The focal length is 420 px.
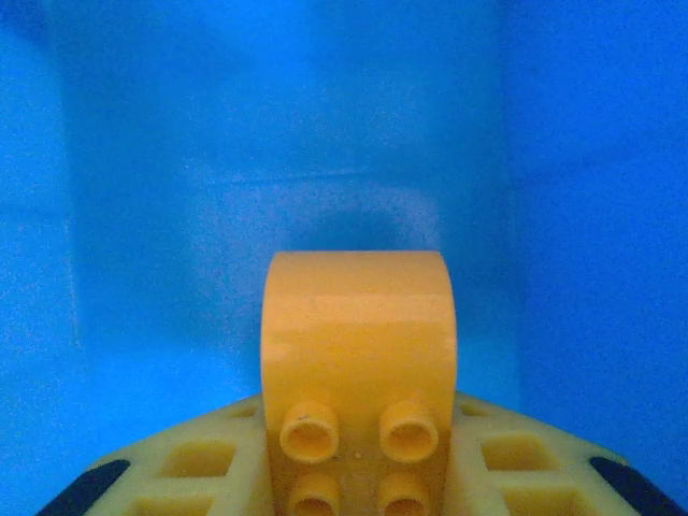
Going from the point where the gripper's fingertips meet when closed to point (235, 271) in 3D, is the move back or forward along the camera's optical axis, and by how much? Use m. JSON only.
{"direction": "forward", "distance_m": 0.027}

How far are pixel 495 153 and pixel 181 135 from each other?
0.09m

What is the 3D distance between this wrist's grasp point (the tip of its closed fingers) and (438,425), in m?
0.03

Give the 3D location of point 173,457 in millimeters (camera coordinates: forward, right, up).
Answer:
(69, -29, -33)

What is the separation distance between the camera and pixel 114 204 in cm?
11.8

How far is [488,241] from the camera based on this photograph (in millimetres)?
121

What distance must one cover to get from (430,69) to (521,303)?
72 millimetres

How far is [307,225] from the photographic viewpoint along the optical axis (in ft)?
0.39

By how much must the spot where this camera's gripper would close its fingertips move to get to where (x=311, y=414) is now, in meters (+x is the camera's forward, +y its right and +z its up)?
(-0.024, -0.008, 0.009)

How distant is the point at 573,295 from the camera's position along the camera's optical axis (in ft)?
0.33

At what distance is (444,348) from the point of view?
0.236 ft

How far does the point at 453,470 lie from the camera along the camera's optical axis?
69 mm

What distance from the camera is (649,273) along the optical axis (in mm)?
79

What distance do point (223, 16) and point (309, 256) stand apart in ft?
0.26

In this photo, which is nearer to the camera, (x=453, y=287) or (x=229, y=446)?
(x=229, y=446)

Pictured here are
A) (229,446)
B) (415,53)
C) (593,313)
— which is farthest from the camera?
(415,53)

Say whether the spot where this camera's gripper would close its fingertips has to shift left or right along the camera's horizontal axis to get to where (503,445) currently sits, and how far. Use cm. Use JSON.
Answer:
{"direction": "right", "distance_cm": 2.4}

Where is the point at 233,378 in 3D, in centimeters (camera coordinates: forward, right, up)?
(12.1, -3.3, -3.5)

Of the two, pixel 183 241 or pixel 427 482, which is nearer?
pixel 427 482

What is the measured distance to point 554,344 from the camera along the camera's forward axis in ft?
0.36

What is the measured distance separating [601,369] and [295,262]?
0.07 metres

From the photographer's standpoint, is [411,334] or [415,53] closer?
[411,334]

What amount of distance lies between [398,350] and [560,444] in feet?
0.10

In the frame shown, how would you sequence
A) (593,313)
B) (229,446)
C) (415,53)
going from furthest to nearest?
(415,53) > (593,313) > (229,446)

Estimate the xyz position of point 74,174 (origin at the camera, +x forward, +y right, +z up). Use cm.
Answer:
(11.6, -7.6, 2.3)

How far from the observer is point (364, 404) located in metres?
0.07

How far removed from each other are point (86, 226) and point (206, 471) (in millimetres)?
88
